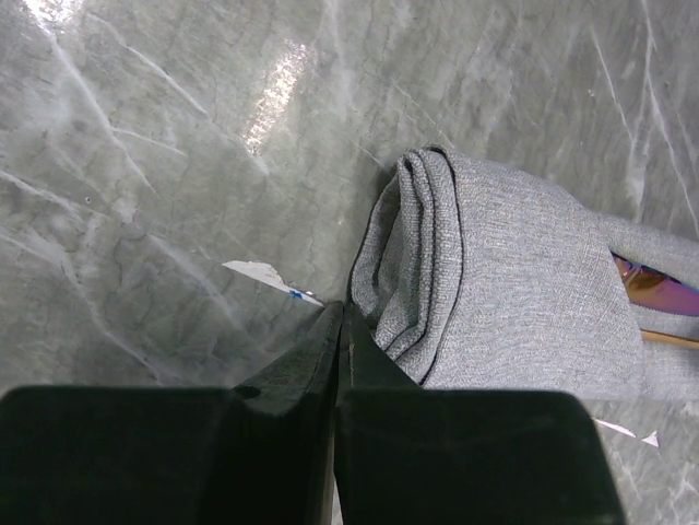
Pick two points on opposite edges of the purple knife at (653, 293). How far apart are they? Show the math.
Physical size ≈ 1.7 cm
Edge pixels: (648, 307), (661, 273)
Size in the image = √((661 − 648)² + (307 − 273)²) = 36 px
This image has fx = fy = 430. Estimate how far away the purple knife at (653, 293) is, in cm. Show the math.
Depth = focal length × physical size ÷ size in the image = 430 × 1.7 ÷ 36 = 20.3 cm
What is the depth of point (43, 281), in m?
0.111
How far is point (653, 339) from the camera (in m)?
0.208
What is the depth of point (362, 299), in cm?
14.9
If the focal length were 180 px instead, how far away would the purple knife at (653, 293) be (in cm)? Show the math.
Depth = focal length × physical size ÷ size in the image = 180 × 1.7 ÷ 36 = 8.5 cm
